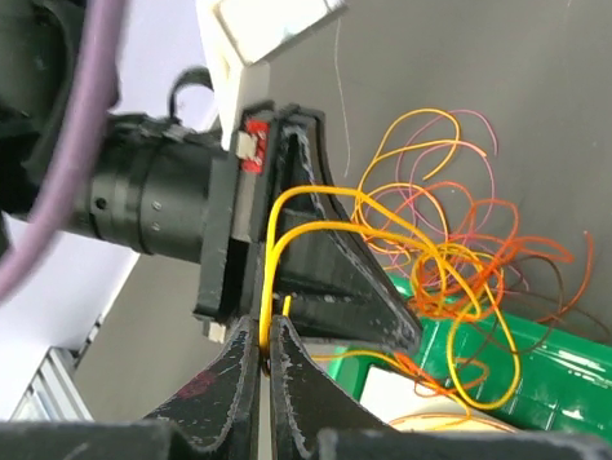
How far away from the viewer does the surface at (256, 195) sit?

Roughly 20.0 centimeters from the viewpoint.

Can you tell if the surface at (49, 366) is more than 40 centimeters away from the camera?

yes

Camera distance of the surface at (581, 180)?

Depth: 39.2 centimeters.

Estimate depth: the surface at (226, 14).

Roughly 18.3 centimeters from the viewpoint.

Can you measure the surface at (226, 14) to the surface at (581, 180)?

That's roughly 31.8 centimeters.

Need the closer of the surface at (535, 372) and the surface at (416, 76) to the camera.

The surface at (535, 372) is closer.

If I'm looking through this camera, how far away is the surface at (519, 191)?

Somewhere near 41.6 centimeters.

